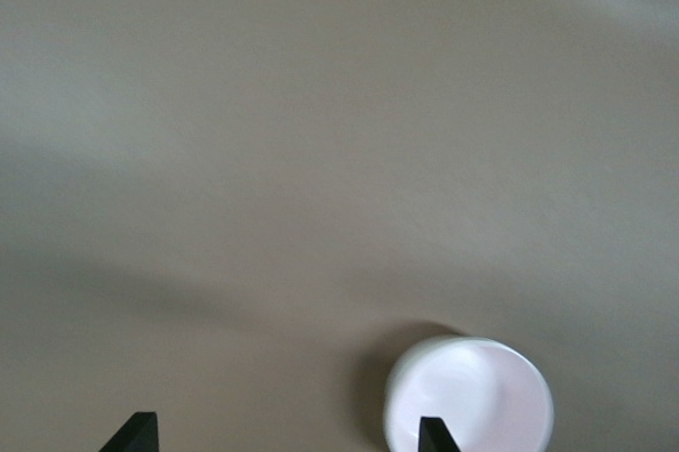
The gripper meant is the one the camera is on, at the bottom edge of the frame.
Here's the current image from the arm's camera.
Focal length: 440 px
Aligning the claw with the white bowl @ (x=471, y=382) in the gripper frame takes 12.9 centimetres to the right and 3.7 centimetres down.
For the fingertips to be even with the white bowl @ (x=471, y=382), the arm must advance 17.3 centimetres.
